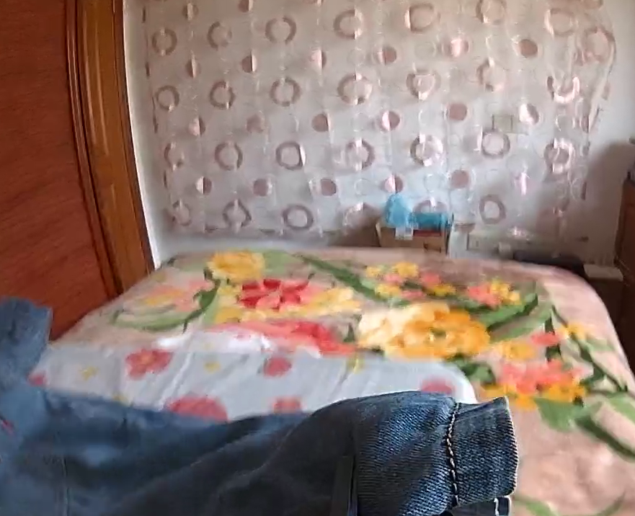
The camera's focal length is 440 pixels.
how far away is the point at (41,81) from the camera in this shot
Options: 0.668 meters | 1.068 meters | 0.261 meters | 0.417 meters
1.068 meters
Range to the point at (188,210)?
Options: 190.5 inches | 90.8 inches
90.8 inches
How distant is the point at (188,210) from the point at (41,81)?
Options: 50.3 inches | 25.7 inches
50.3 inches
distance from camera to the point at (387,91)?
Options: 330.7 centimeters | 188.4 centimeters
188.4 centimeters
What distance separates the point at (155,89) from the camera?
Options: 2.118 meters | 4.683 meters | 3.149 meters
2.118 meters
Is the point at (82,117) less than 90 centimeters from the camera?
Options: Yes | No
No
